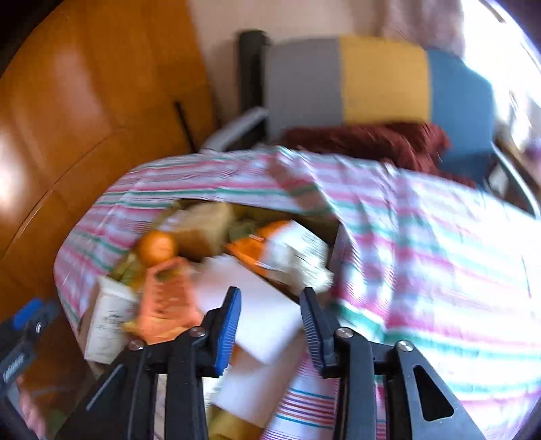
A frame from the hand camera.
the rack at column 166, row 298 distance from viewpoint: 7in
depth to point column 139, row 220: 16in
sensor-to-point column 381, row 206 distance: 11in
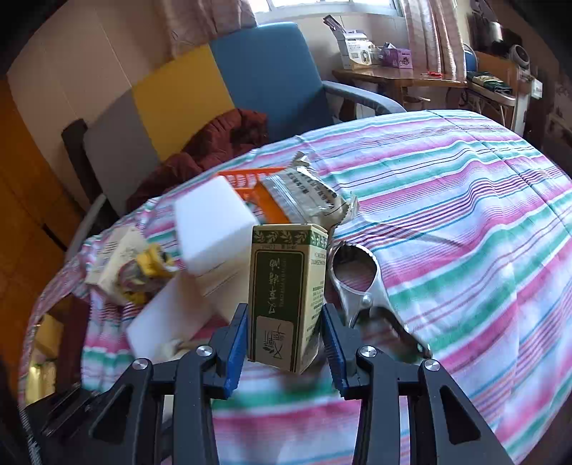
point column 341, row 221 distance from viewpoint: 7in
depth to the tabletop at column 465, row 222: 7in
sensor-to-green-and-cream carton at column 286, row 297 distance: 4in
